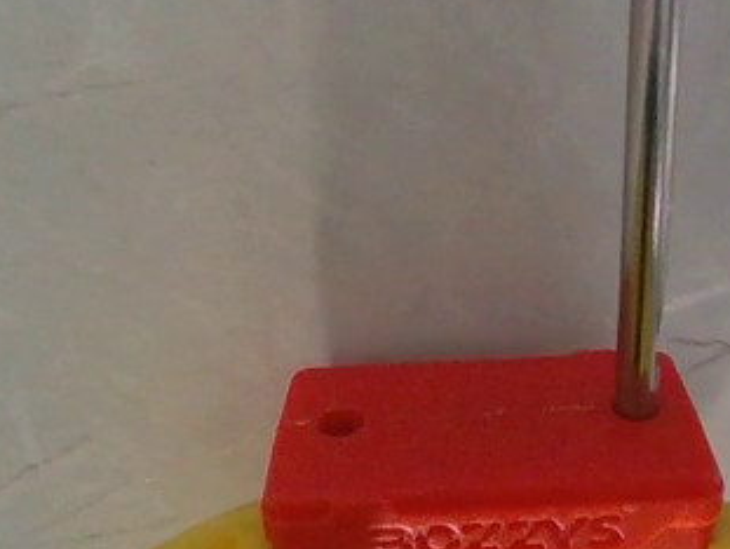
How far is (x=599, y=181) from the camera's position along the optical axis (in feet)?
0.30

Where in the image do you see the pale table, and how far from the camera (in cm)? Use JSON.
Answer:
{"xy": [57, 73], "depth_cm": 8.3}

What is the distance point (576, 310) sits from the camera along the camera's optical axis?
0.10 meters

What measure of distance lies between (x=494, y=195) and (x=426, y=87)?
1.3 cm

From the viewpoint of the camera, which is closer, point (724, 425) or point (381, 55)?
point (381, 55)

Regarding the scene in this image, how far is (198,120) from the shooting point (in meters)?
0.09

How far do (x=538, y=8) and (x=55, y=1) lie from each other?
0.04m

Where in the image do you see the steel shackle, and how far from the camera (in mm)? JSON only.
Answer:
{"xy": [644, 120], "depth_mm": 78}

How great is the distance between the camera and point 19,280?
0.09 metres

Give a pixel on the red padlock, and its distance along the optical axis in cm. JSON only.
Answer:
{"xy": [491, 461], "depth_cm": 7.9}

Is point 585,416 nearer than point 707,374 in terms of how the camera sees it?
Yes

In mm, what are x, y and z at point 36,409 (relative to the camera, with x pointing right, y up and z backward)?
(-32, -13, -96)

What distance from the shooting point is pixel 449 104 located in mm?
87

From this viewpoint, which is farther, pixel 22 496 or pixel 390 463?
pixel 22 496

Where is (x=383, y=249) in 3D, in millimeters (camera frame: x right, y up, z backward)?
(2, 3, -92)

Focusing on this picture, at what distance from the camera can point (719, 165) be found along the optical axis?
0.09m

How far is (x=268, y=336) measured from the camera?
9.5 cm

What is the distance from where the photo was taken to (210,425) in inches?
3.89

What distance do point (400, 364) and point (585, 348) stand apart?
0.072 ft
